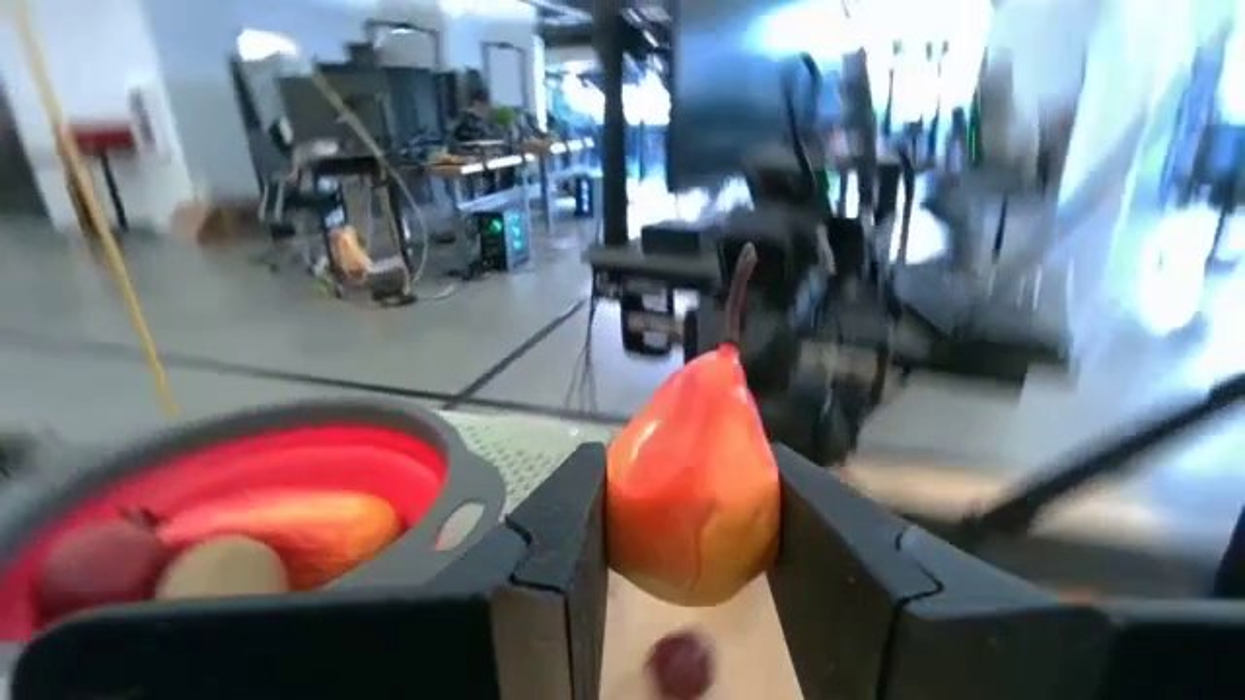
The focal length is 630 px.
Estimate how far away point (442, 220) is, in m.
4.569
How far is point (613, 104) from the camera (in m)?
1.098
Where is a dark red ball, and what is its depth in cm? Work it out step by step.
Pixel: (681, 658)
Endpoints: (646, 665), (712, 665)
Apparent span = 712 - 646 = 66 px
Physical span ≈ 4.6 cm
Distance = focal length · physical span / apparent span = 630 · 4.6 / 66 = 43.9 cm
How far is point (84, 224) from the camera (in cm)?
563.5
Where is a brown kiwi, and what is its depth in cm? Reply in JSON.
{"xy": [230, 564], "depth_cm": 26.4}
